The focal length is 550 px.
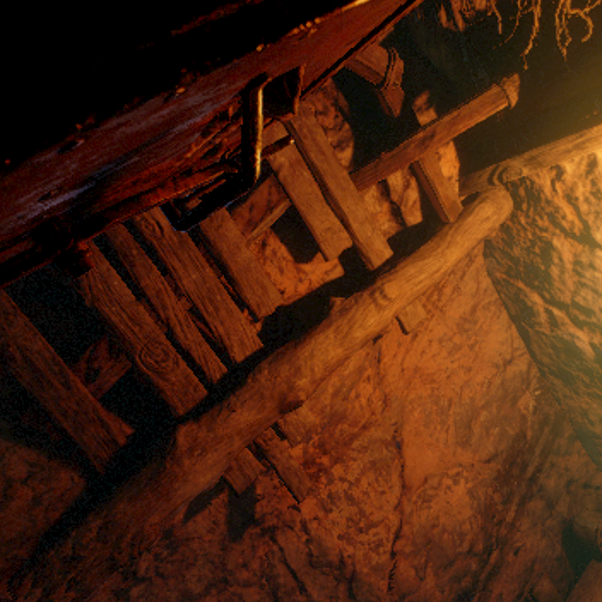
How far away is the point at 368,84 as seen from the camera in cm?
419

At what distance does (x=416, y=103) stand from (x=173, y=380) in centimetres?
291

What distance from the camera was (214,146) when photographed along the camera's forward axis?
51.4 inches

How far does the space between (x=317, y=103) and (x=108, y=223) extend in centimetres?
361

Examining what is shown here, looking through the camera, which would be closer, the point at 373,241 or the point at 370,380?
the point at 373,241

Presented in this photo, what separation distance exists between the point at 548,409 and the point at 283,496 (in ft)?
10.2

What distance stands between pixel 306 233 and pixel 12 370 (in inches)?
83.9

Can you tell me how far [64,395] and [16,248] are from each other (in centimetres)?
229

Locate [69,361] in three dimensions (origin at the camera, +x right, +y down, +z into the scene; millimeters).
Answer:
(-1419, 391, 3518)

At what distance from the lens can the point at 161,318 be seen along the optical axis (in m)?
3.46

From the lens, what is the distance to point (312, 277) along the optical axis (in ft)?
13.8

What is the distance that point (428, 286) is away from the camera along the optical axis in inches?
162

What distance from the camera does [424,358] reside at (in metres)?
5.03

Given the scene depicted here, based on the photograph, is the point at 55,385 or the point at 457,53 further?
the point at 457,53

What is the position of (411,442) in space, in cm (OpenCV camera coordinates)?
(102, 130, 486)

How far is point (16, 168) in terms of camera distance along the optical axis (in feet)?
1.94

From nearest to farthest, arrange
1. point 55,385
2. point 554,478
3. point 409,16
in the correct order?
point 55,385, point 409,16, point 554,478

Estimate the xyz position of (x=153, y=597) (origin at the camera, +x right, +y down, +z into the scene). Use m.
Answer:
(-1.01, 2.06, 3.74)

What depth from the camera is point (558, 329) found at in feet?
16.3

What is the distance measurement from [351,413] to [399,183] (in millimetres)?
1899

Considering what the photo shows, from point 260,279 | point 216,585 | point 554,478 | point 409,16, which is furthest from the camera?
point 554,478

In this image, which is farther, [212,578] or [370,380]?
[370,380]

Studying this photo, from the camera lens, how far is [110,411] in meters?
3.50
